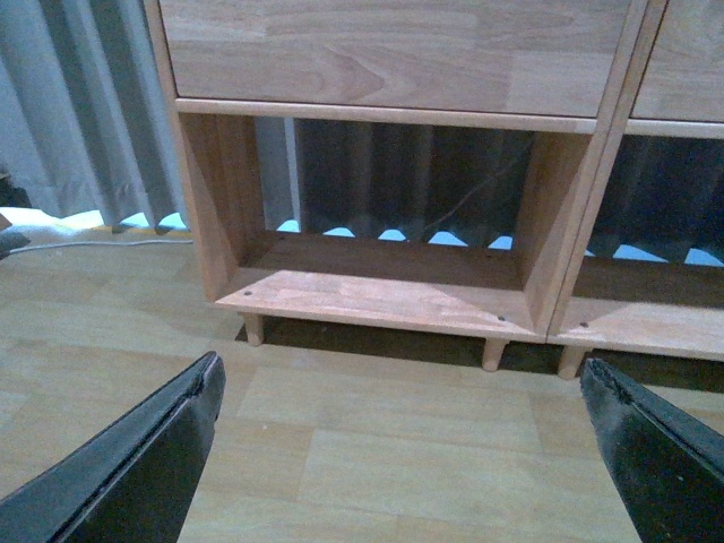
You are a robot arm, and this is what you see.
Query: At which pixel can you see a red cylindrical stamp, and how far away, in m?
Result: not in frame
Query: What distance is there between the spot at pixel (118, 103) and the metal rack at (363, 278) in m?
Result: not visible
